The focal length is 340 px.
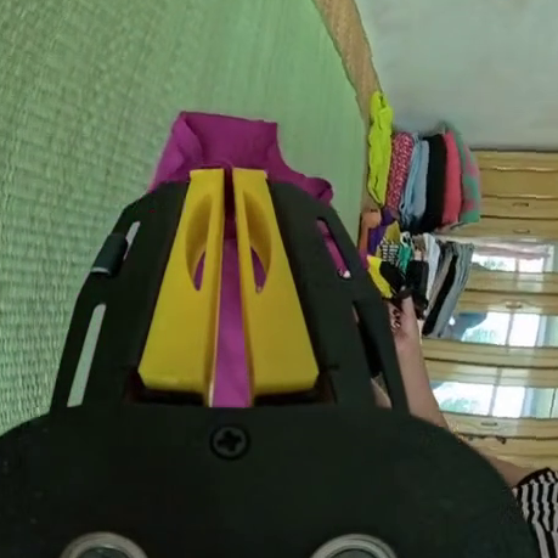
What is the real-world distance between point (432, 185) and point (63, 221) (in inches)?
73.13

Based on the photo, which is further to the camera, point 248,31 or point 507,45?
point 507,45

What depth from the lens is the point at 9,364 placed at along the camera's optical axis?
201mm

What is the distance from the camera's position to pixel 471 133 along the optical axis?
75.24 inches

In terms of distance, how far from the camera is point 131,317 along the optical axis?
74mm

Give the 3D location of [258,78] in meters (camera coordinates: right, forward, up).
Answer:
(-0.026, 0.454, 0.299)

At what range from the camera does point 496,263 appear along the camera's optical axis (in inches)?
82.67

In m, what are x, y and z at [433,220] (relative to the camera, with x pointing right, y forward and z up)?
(0.847, 1.768, 0.277)

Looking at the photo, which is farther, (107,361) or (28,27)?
(28,27)

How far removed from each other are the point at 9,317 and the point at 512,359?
8.583 ft

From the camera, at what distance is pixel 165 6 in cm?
25.5

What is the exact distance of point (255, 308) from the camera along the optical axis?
0.081 metres

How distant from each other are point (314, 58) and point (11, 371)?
2.555 ft

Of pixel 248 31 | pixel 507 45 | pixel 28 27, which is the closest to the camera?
pixel 28 27

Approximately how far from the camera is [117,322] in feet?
0.238

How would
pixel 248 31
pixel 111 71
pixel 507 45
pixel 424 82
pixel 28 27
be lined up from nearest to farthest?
pixel 28 27 < pixel 111 71 < pixel 248 31 < pixel 507 45 < pixel 424 82

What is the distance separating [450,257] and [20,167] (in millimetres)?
1908

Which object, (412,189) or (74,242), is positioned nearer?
(74,242)

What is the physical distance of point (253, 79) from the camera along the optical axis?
0.440 metres

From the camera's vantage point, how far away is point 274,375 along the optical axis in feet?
0.235

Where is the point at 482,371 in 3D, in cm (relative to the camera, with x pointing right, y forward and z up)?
(136.9, 213.5, -69.2)

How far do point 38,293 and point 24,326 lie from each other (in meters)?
0.027

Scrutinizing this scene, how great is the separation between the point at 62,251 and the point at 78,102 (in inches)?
4.62
